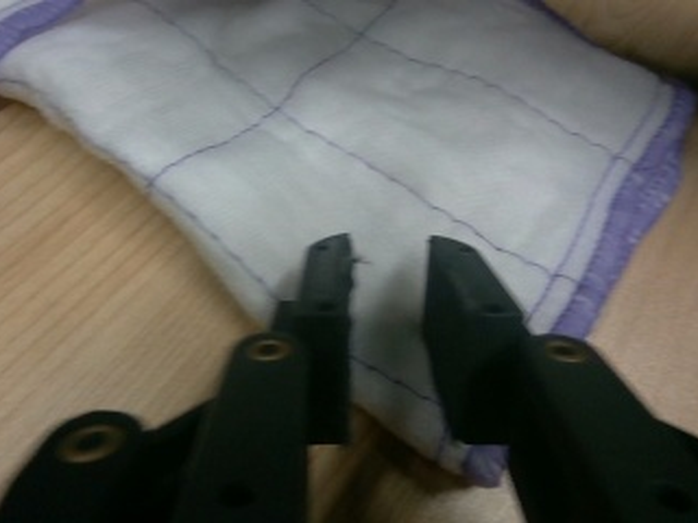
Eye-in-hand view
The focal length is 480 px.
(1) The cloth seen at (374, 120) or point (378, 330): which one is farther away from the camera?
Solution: the cloth seen at (374, 120)
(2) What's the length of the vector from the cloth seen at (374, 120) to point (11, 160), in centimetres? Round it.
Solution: 10 cm
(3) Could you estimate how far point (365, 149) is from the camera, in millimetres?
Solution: 125 mm
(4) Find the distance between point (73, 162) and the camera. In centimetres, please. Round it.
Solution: 13 cm
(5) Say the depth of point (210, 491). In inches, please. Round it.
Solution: 2 in
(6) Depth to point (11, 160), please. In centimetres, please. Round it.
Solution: 13 cm
